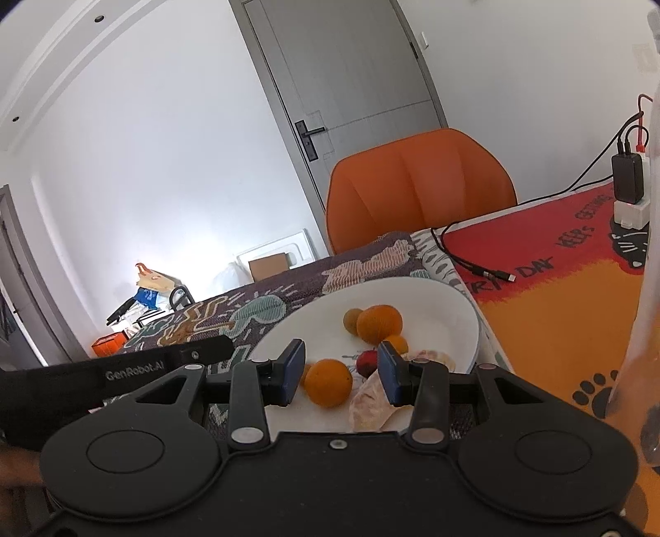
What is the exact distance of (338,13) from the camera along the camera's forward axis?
1.265 m

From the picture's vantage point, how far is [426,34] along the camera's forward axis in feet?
3.770

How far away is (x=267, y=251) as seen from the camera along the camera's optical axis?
1.806 meters

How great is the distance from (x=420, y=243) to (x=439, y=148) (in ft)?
1.311

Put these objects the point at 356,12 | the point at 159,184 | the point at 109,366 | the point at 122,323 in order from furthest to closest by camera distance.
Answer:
the point at 122,323, the point at 159,184, the point at 356,12, the point at 109,366

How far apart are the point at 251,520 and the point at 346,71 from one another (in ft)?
5.855

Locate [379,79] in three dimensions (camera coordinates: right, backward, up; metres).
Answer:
(0.223, -1.430, 1.052)

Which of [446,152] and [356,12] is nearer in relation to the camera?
[446,152]

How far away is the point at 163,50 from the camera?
130.7 centimetres

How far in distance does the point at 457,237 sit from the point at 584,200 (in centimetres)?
26.3

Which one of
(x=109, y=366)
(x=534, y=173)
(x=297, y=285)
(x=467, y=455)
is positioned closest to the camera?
(x=467, y=455)

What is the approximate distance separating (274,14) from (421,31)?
32.48 inches

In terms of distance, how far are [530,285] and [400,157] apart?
574 mm

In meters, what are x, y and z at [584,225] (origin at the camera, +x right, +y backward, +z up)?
(0.357, -0.337, 0.069)

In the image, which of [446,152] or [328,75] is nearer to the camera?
[446,152]

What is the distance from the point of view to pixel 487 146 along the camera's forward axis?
1150mm

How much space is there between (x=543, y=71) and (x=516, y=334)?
2.622 ft

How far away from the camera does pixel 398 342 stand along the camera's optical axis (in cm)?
24.3

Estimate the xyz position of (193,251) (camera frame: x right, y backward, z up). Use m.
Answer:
(-0.939, -1.839, 0.141)

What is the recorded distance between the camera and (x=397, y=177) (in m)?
0.757

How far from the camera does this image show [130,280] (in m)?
1.933

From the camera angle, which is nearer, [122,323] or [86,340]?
[122,323]

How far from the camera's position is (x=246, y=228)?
177.4cm
